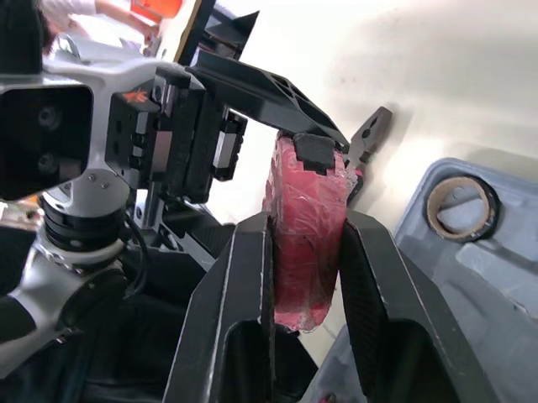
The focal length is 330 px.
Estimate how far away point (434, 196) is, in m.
0.21
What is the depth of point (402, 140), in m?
0.26
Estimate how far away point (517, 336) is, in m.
0.16
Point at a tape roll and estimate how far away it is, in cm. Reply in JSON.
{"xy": [484, 227], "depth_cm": 18.2}
